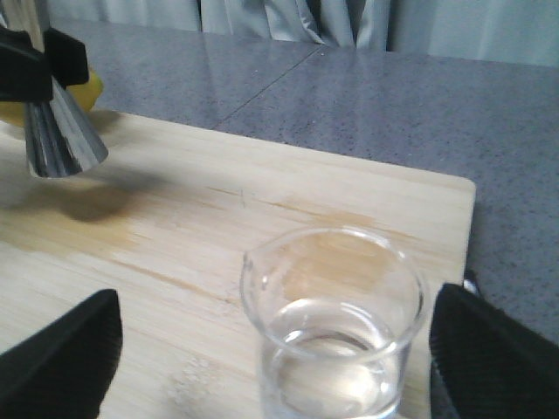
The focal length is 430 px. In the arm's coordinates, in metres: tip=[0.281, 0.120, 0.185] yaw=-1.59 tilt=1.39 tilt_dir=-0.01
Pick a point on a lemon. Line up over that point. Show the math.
Lemon: pixel (86, 93)
Where the gripper would land: (293, 417)
Offset right in the picture ≈ -0.145 m
Offset up in the picture ≈ 0.237 m
Picture right, in the arm's axes = (cos(yaw), sin(yaw)) = (cos(-1.59), sin(-1.59)) = (-0.019, -1.000)
Picture up, in the arm's axes = (-sin(yaw), cos(yaw)) = (1.000, -0.019)
Move = offset right × picture right + offset up × picture up = -0.145 × (-0.019, -1.000) + 0.237 × (1.000, -0.019) = (0.240, 0.140) m
Target = tip + move = (0.281, 0.120) + (0.240, 0.140) = (0.521, 0.260) m
Length of the move = √(0.240² + 0.140²) = 0.278 m
Lined up before moving (within 0.02 m)? 0.278 ≥ 0.02, so no
